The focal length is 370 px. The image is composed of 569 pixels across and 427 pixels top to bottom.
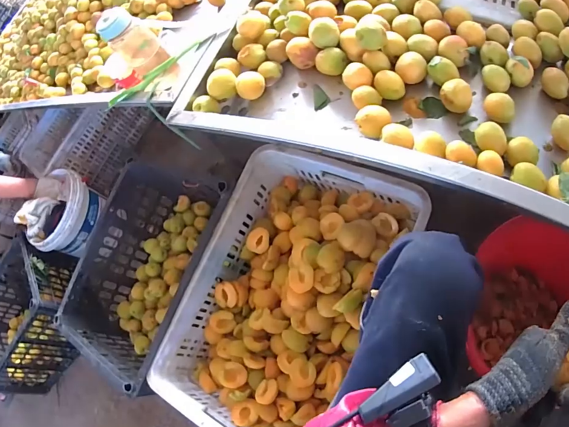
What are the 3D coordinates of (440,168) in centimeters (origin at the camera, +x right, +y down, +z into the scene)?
(17.9, -5.5, 40.1)

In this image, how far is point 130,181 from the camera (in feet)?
2.844

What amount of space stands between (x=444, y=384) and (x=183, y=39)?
84.1 cm

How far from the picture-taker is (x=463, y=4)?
1.708 feet

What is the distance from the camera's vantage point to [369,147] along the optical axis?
451 millimetres

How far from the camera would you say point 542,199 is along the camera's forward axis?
349 mm

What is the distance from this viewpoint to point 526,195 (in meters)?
0.363

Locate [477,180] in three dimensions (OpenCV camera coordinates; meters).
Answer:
(0.220, -0.044, 0.383)

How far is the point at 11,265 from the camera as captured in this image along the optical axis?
1172 millimetres

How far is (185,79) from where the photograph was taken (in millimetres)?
626

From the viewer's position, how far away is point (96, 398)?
96.1cm

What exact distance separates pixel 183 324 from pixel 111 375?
19.2 cm

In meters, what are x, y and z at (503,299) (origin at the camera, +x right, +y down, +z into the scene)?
(0.441, 0.149, 0.633)

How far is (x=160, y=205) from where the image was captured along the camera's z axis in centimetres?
98.1
